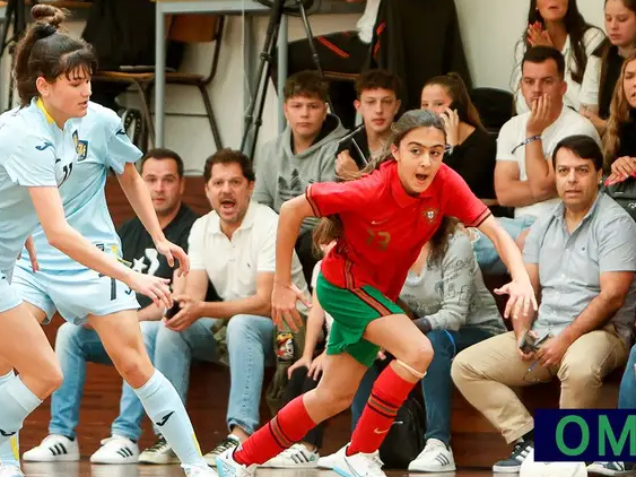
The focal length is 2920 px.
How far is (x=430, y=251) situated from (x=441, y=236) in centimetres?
129

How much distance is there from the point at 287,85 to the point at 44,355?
228 inches

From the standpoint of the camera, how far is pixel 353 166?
44.4 feet

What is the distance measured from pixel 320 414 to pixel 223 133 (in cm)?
930

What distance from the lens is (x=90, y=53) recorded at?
870cm

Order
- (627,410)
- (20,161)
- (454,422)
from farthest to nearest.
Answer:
(454,422) > (627,410) > (20,161)

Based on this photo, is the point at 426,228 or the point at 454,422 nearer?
the point at 426,228

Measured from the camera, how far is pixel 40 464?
42.3 ft

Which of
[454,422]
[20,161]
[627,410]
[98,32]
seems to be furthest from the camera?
[98,32]

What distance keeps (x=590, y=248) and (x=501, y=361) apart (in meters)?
0.62

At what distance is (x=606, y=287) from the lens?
12.2m

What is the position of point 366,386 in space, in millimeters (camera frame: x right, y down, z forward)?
(210, 636, 12576)

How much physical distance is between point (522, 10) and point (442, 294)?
15.1 feet

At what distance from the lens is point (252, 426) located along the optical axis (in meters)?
12.7

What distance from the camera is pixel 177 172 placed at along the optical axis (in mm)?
14072

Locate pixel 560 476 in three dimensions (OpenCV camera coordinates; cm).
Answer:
(70, 68, 835)

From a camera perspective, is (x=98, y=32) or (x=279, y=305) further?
(x=98, y=32)

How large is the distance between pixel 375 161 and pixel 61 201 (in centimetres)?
127

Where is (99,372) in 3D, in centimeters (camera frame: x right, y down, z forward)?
(-107, 66, 1434)

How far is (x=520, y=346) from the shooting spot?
1219cm

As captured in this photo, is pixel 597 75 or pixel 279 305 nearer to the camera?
pixel 279 305

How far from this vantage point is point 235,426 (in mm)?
12755

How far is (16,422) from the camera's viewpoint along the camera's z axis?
29.3 ft
